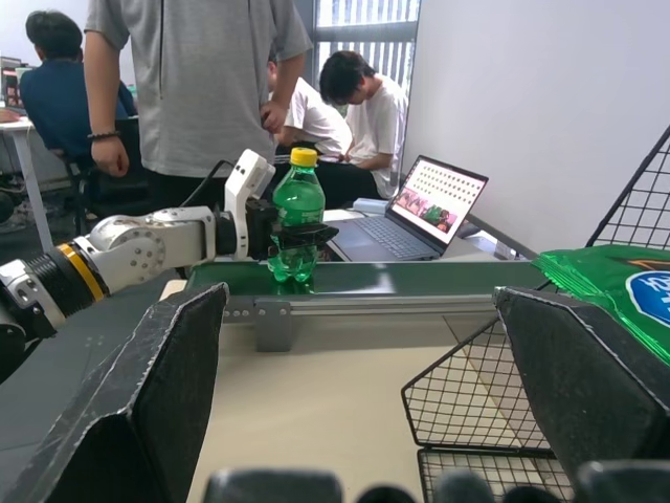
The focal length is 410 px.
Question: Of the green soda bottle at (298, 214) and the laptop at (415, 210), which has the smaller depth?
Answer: the green soda bottle

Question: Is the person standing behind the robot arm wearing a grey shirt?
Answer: Yes, a grey one.

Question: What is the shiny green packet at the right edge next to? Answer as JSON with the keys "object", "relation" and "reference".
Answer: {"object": "shiny green packet", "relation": "next to", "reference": "black wire mesh basket"}

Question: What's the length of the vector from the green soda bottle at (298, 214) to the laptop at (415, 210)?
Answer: 760 mm

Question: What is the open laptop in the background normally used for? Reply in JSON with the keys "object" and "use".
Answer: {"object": "laptop", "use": "computing tasks such as browsing, typing and viewing images"}

